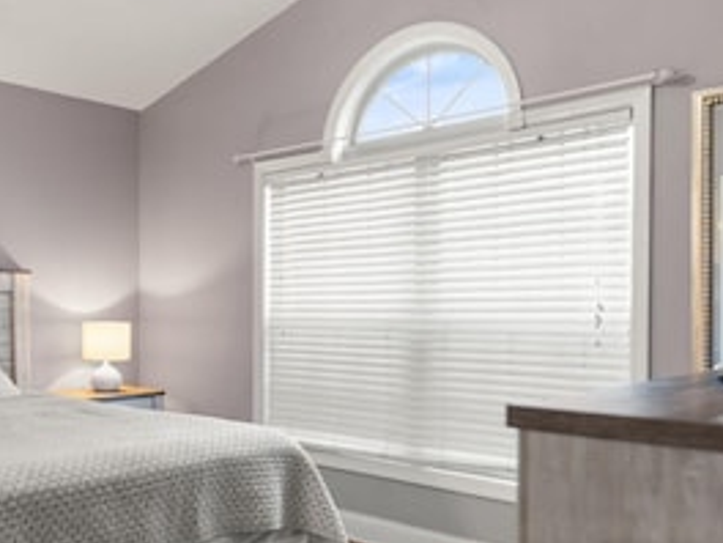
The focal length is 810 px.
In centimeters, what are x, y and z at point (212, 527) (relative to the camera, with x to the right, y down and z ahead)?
(-47, 82, 251)

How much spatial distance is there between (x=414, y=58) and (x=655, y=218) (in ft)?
4.40

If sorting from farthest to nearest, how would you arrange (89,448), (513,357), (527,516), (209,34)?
(209,34) → (513,357) → (89,448) → (527,516)

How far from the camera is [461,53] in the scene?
3921 millimetres

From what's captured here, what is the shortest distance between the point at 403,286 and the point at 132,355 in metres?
1.90

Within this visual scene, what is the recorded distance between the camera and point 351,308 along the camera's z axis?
162 inches

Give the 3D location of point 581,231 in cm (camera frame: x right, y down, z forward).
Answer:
(82, -14, 352)

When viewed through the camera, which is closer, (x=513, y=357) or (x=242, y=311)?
(x=513, y=357)

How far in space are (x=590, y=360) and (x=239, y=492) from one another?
5.09 feet

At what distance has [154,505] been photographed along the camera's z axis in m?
2.34

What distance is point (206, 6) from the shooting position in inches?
164

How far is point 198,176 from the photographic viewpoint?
15.5 feet

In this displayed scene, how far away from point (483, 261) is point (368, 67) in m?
1.10

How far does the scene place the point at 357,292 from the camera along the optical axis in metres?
4.10

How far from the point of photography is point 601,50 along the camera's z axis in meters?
3.49

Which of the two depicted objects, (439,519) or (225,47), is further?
(225,47)

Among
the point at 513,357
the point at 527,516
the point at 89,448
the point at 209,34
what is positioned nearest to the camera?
the point at 527,516

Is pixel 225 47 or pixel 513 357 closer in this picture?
pixel 513 357

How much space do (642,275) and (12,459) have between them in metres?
2.38

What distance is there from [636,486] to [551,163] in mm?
2787

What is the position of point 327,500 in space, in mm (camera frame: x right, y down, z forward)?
(-132, 824, 2925)

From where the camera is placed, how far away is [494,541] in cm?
361

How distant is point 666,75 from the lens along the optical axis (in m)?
3.31
